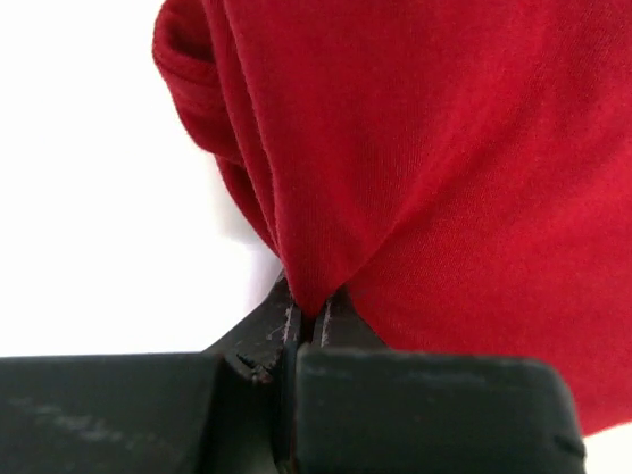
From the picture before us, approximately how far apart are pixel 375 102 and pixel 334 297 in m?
0.05

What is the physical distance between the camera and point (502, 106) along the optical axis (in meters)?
0.12

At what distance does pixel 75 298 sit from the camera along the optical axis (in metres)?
0.16

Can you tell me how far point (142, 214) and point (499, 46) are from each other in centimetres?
11.8

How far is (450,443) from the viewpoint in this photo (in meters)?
0.03

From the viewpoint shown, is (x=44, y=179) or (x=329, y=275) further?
(x=44, y=179)

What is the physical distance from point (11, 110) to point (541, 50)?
14.9cm

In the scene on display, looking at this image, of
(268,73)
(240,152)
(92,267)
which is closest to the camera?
(268,73)

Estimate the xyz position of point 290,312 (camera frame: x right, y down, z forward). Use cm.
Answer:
(-0.6, 1.7, 10.3)

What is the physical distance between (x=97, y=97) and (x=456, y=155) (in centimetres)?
10.4

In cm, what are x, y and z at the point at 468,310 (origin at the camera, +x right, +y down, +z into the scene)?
(5.3, 2.5, 15.1)

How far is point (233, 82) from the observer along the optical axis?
0.11m

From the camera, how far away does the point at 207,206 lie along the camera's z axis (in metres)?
0.15

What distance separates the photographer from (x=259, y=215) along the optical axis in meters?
0.14

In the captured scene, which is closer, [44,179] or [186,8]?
[186,8]

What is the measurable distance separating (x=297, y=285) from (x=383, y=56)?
6.1 centimetres

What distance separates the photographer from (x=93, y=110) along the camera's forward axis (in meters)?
0.13

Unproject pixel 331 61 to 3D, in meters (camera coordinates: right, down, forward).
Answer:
(0.004, -0.043, 0.108)

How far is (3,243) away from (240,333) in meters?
0.10

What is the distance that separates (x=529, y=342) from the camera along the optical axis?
0.16 metres

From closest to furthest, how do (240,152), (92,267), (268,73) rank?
1. (268,73)
2. (240,152)
3. (92,267)

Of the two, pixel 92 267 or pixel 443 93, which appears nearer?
pixel 443 93

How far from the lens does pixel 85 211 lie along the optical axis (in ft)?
0.47
